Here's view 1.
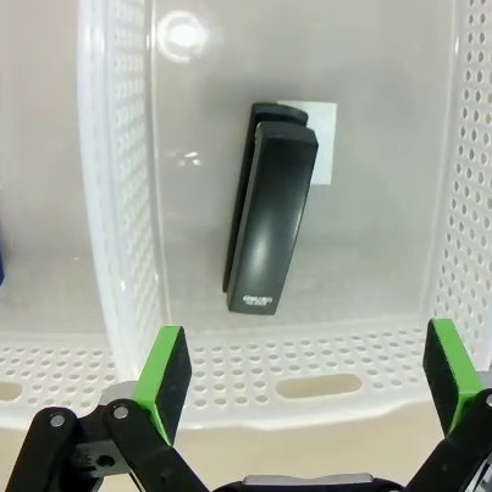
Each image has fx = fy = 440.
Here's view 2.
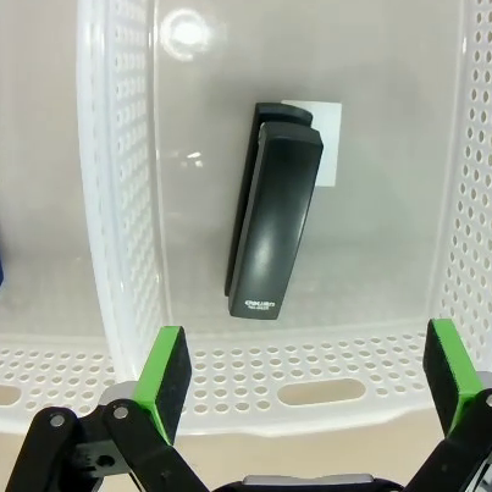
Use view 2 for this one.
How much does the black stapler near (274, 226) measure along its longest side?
It measures roughly 12.0 cm.

